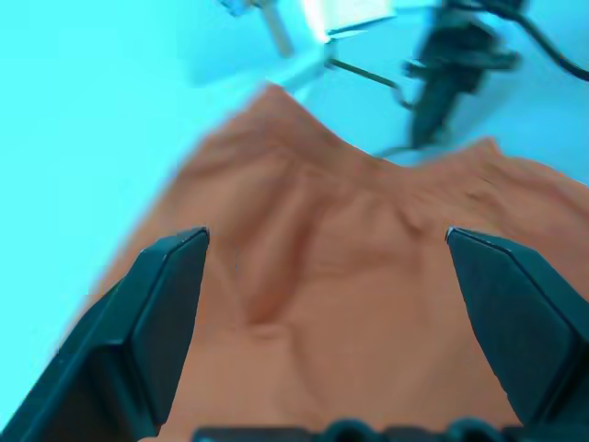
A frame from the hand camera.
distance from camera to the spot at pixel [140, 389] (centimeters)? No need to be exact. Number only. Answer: 6
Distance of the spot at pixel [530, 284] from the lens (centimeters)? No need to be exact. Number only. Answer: 7
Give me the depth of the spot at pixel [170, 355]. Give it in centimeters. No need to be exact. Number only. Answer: 7
